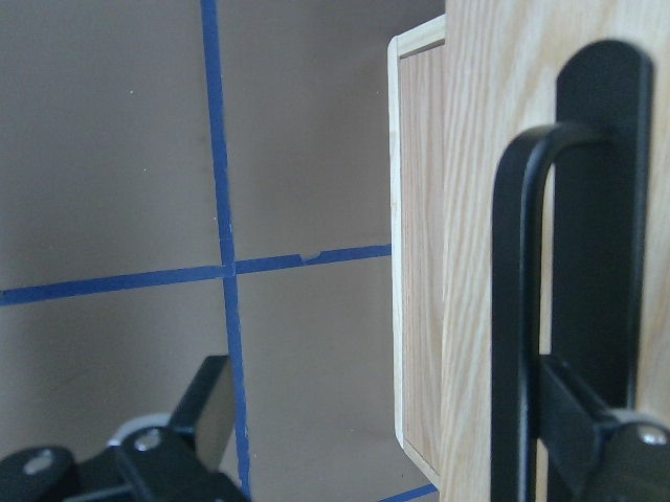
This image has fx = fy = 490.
- nearer item, the surface at (314, 73) vs the surface at (13, 107): the surface at (13, 107)
- extra camera distance the surface at (326, 159) compared to the surface at (495, 272): 8.7 inches
- the surface at (433, 247) → the surface at (314, 73) length: 5.9 inches
- lens-to-surface at (644, 452) distance: 3.7 inches
- camera-nearest of the surface at (433, 247) and the surface at (299, 456): the surface at (433, 247)
